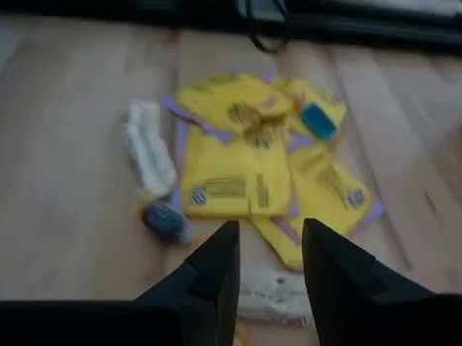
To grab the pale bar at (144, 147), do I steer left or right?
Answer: left
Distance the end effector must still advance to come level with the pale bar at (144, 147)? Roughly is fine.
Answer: approx. 0.10 m
